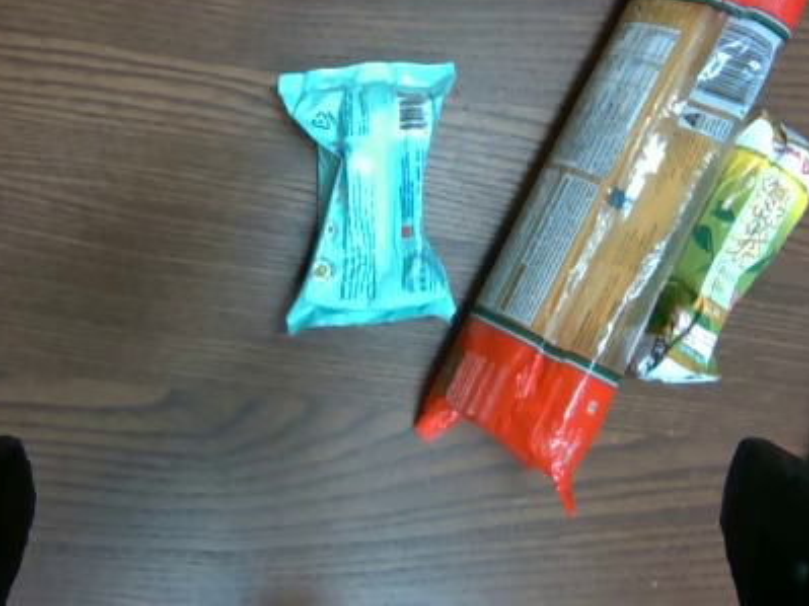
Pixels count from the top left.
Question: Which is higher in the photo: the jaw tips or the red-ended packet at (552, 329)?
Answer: The red-ended packet at (552, 329) is higher in the photo.

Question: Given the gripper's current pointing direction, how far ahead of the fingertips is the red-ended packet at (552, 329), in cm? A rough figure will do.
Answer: Looks like 18 centimeters.

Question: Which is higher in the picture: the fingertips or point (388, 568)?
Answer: In the picture, the fingertips appear higher than point (388, 568).

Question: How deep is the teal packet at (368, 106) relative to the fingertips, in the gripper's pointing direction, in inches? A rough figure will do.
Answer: About 9 inches along the axis.

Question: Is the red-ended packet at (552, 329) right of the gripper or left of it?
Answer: For the red-ended packet at (552, 329), it's right.

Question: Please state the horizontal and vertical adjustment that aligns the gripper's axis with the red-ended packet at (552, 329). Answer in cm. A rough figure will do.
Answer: Go 8 centimeters to the right and 9 centimeters down.

